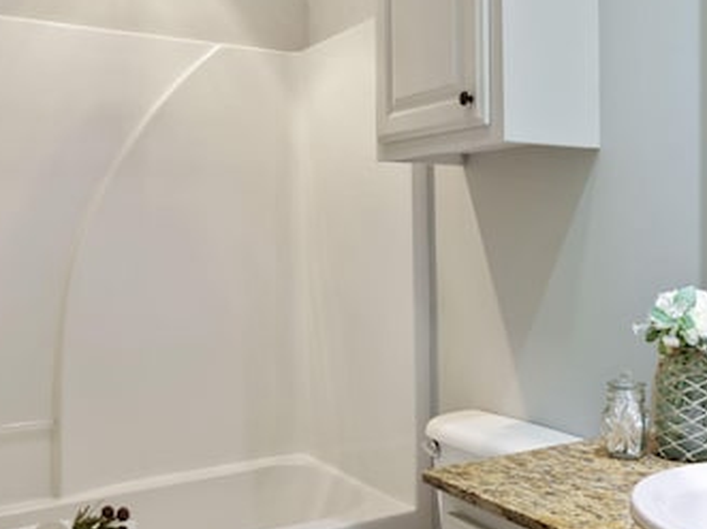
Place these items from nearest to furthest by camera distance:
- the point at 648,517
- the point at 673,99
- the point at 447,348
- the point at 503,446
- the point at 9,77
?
the point at 648,517 < the point at 673,99 < the point at 503,446 < the point at 447,348 < the point at 9,77

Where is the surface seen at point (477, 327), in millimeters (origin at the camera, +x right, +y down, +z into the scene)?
(333, 168, 2136)

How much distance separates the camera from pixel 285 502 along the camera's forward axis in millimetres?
2993

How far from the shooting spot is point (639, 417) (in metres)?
1.37

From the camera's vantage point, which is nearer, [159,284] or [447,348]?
[447,348]

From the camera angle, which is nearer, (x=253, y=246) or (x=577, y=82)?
(x=577, y=82)

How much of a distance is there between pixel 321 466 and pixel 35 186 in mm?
1341

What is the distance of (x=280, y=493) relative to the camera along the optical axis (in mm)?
3006

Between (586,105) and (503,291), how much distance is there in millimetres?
563

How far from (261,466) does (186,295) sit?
67 centimetres

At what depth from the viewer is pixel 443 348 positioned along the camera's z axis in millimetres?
2324

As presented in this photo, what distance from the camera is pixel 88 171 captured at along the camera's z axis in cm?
286

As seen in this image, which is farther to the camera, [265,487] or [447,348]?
[265,487]

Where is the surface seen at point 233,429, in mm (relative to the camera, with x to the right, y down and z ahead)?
(-419, 597, 3062)

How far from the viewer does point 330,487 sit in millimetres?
2834

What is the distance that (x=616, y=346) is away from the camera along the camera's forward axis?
1.67 m

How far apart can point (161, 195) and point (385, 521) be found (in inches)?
53.7

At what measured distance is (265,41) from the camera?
3173mm

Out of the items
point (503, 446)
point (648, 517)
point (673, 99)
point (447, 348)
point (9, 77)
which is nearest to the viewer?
point (648, 517)

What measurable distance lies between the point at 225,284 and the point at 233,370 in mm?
314

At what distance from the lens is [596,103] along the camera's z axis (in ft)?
5.44

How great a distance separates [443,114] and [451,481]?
2.65 ft

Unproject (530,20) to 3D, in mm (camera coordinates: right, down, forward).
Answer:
(363, -503, 1597)
